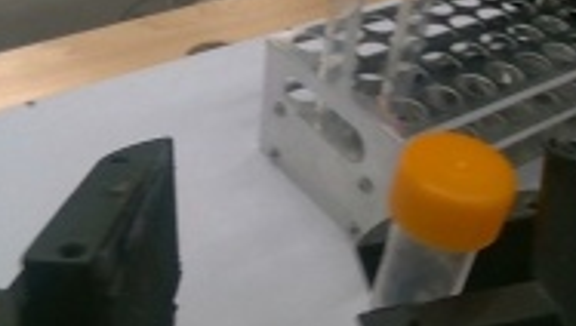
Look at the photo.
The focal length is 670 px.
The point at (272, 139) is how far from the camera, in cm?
37.6 cm.
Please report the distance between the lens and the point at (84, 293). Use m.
0.073 m.
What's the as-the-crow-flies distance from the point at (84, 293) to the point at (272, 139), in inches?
12.0 in.
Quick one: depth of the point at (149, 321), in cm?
9.0 cm.
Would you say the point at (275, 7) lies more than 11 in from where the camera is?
Yes.
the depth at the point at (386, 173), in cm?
30.4 cm.
